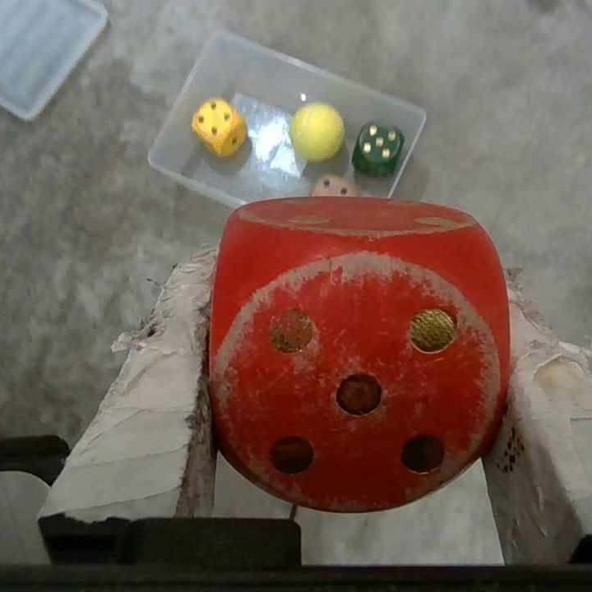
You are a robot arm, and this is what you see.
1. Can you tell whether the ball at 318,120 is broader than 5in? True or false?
False
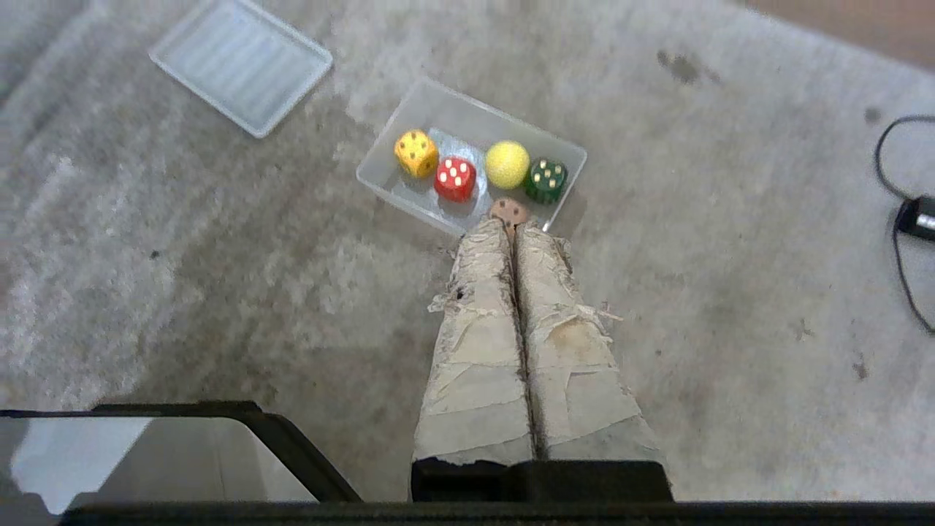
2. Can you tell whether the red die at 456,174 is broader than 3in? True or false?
False
